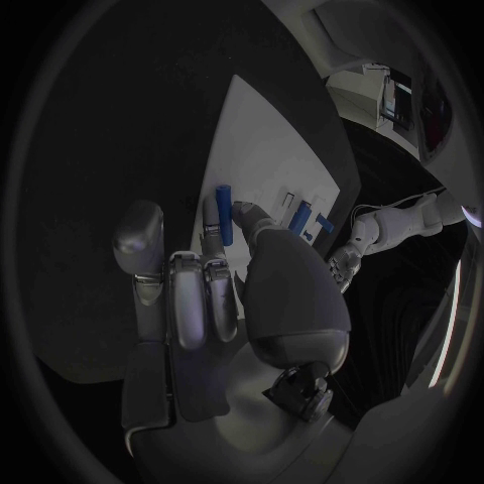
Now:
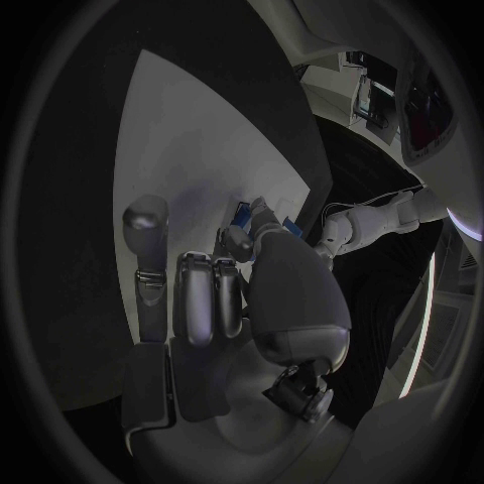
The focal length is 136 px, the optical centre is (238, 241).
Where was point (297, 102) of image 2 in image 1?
[329, 112]
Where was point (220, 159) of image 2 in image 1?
[274, 157]
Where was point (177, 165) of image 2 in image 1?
[247, 158]
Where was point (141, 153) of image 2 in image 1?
[225, 145]
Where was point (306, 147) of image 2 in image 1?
[336, 151]
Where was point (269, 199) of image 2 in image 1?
[306, 195]
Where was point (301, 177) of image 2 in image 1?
[332, 178]
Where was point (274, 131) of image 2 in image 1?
[311, 137]
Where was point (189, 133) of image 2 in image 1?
[256, 135]
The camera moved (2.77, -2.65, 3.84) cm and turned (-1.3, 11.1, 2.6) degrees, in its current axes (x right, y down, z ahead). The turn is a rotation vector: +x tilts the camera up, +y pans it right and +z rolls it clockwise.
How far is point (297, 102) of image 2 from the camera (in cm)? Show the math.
Match in image 1: (329, 112)
Lens distortion: too large to triangulate
Depth: about 14.2 cm
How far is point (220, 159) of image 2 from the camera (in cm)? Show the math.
Match in image 1: (274, 157)
Lens distortion: too large to triangulate
Depth: about 11.7 cm
